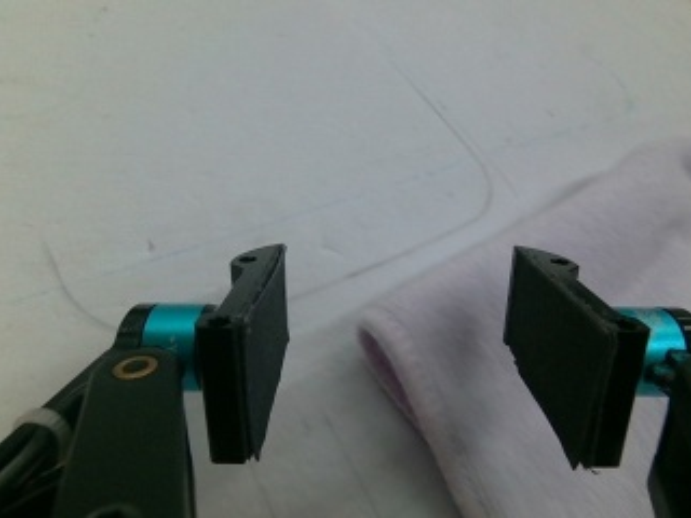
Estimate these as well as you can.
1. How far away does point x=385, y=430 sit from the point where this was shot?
Measured from the camera, point x=385, y=430 is 0.111 m away.
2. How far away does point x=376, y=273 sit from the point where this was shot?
Measured from the camera, point x=376, y=273 is 0.137 m away.
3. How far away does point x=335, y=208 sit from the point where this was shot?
Measured from the camera, point x=335, y=208 is 0.148 m away.
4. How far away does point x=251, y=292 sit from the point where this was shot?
Measured from the camera, point x=251, y=292 is 0.076 m away.
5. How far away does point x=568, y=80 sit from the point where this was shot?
Measured from the camera, point x=568, y=80 is 0.238 m away.
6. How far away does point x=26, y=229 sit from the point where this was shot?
Measured from the camera, point x=26, y=229 is 0.118 m away.
